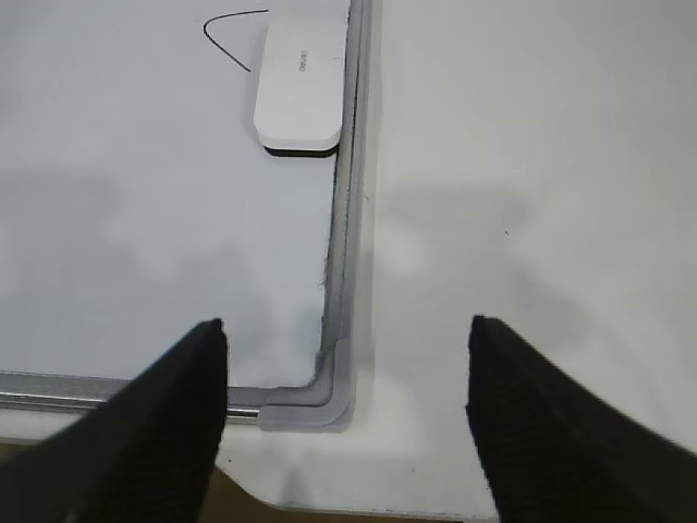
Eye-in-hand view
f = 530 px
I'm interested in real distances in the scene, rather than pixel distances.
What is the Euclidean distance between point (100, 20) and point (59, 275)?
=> approximately 25.0 centimeters
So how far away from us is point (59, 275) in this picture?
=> approximately 32.8 centimeters
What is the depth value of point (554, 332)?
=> approximately 33.0 centimeters
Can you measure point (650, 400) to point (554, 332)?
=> approximately 6.2 centimeters
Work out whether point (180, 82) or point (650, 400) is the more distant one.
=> point (180, 82)
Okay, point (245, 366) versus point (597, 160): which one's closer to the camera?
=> point (245, 366)
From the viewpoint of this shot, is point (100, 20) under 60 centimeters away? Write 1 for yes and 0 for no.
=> 1
